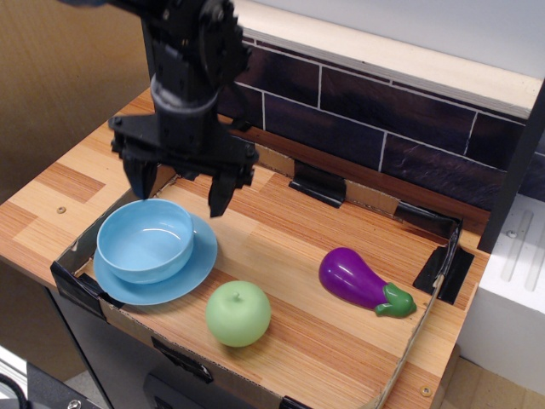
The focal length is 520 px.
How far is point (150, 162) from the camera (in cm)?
36.2
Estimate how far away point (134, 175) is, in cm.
36.2
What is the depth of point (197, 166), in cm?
35.7
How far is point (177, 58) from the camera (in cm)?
27.4
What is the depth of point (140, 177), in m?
0.363
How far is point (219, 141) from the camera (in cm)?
34.7
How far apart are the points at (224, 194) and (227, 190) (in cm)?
0.6
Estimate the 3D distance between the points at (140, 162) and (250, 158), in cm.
7.5
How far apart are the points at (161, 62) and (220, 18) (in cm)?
5.1
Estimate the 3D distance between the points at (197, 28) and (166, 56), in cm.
3.7
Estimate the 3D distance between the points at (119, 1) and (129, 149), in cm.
15.4
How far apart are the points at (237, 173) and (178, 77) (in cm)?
8.8
